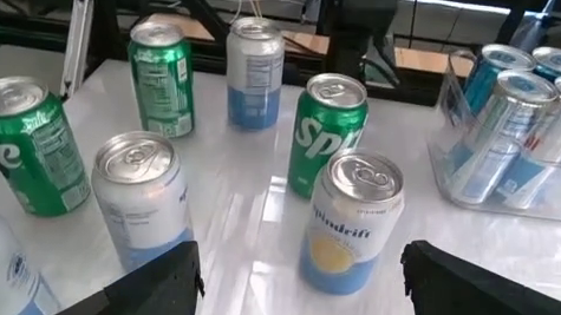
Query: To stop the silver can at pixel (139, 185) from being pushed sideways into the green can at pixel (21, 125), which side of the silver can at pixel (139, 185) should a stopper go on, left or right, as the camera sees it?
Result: Left
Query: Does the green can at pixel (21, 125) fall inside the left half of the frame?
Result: Yes
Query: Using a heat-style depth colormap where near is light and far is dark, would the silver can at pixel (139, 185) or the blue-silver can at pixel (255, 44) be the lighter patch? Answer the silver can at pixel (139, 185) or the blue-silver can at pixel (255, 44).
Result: The silver can
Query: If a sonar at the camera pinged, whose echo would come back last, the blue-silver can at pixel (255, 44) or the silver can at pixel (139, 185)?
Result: The blue-silver can
